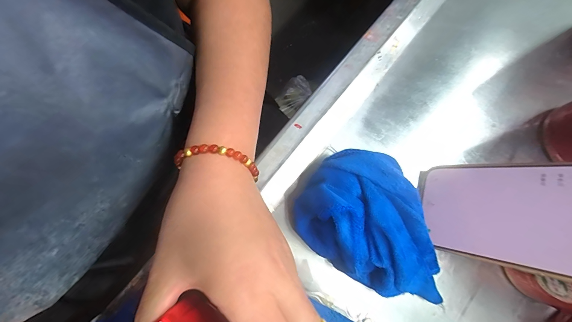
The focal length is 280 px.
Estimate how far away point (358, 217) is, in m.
0.21
